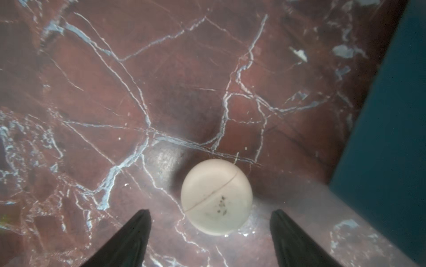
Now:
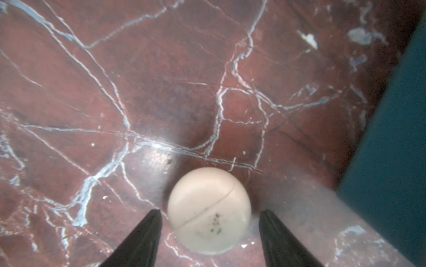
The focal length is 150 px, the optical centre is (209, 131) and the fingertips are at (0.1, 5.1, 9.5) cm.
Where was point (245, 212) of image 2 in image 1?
[247, 197]
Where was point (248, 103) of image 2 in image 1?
[249, 106]
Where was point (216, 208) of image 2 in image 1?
[222, 192]
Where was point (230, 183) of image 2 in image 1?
[234, 171]
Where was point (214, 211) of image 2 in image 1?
[220, 194]
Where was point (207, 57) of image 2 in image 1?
[215, 68]
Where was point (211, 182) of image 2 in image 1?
[218, 170]
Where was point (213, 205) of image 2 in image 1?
[220, 189]
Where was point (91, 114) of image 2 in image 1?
[120, 113]
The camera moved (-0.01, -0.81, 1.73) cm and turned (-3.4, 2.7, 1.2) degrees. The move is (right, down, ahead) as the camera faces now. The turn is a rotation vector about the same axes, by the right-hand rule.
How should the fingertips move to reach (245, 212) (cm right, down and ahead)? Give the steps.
Same point in image 1: (247, 197)
Lens distortion: small
With the camera's turn undone = (247, 197) rotated by (3.4, -2.7, -1.2) degrees = (240, 185)
Parallax in y = 185 - 212 = -27 px
Pixels from centre = 185 - 131 = 54 px
Depth = (focal length * move down - pixels from centre * move ahead) / parallax = (150 * (-0.81) - 54 * 1.73) / (-27) = (-121.5 - 93.42) / (-27) = -214.92 / (-27) = 8.0 cm
Right of the camera ~ 1.9 cm
Down from the camera ~ 4.0 cm
Offset = (right, down, depth) - fingertips = (1.9, 4.0, 8.0) - (0.1, 5.1, 9.5) = (1.8, -1.1, -1.5) cm
Would the fingertips close on that exact spot? maybe
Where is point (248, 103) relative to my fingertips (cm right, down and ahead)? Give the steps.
Same point in image 1: (249, 106)
Lens distortion: small
With the camera's turn undone = (249, 106) rotated by (3.4, -2.7, -1.2) degrees = (241, 96)
Parallax in x = 241 - 248 = -7 px, too small to triangulate
Depth ~ 9.0 cm
Right of the camera = (x - centre x) * depth / focal length = (248 - 209) * 9.0 / 150 = 2.3 cm
Down from the camera = (y - centre y) * depth / focal length = (103 - 131) * 9.0 / 150 = -1.7 cm
Offset = (right, down, depth) - fingertips = (2.3, -1.7, 9.0) - (0.1, 5.1, 9.5) = (2.2, -6.8, -0.5) cm
Would the fingertips close on that exact spot? no
